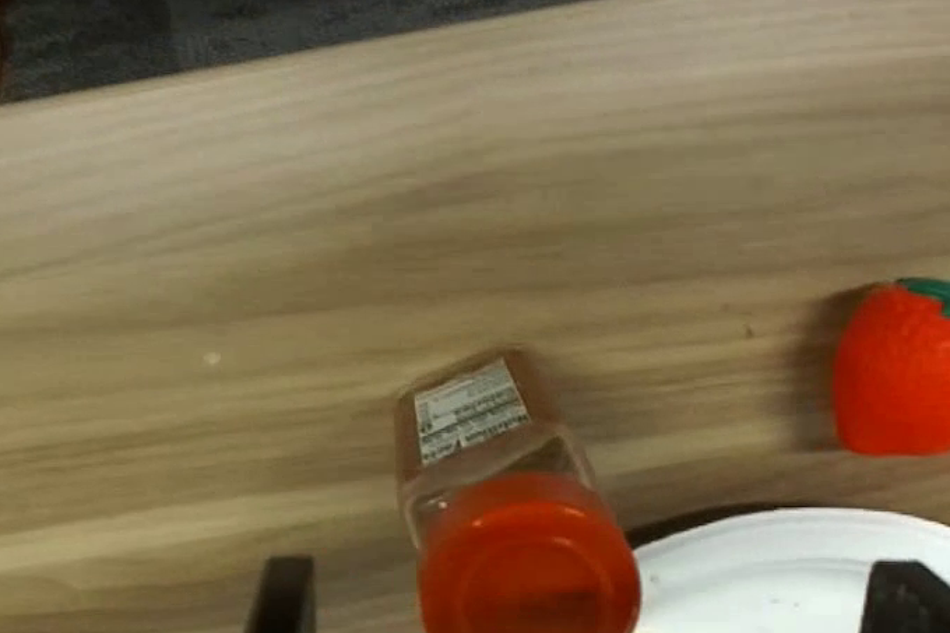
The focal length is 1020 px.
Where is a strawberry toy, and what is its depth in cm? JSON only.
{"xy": [925, 373], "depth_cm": 25.5}
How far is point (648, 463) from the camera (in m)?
0.30
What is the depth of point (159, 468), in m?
0.30
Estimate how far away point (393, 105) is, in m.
0.27
